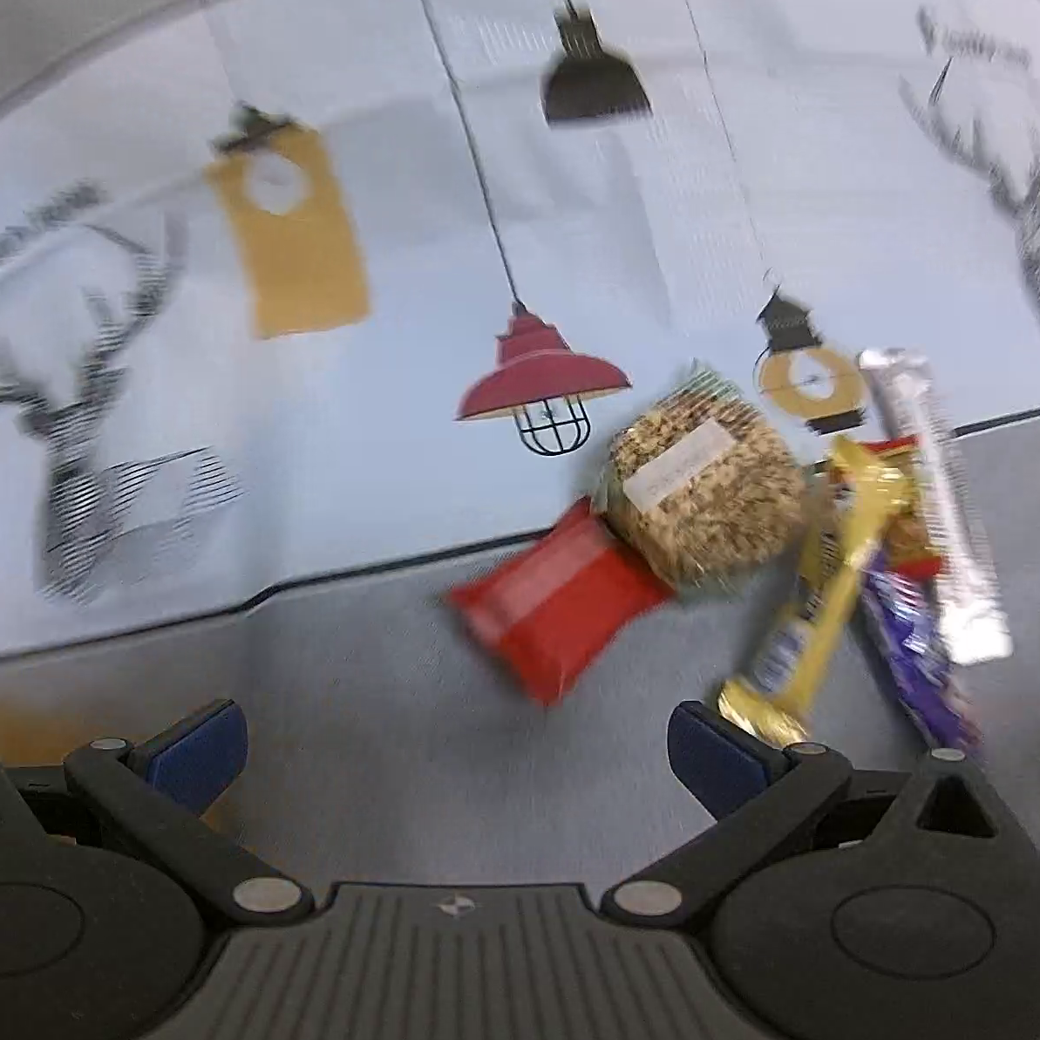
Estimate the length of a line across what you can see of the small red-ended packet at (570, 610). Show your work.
Physical size: about 4.7 cm
Edges: (518, 553), (604, 647)
Size in the image = sqrt((604 - 518)^2 + (647 - 553)^2) = 127 px
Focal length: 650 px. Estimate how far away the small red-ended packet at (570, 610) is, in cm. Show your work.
Distance from the camera = focal length * physical size / size in the image = 650 * 4.7 / 127 = 24.1 cm
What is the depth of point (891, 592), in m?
0.219
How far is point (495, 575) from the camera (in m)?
0.240
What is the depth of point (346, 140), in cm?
26.2
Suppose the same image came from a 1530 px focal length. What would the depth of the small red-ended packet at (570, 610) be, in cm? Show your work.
Distance from the camera = focal length * physical size / size in the image = 1530 * 4.7 / 127 = 56.6 cm
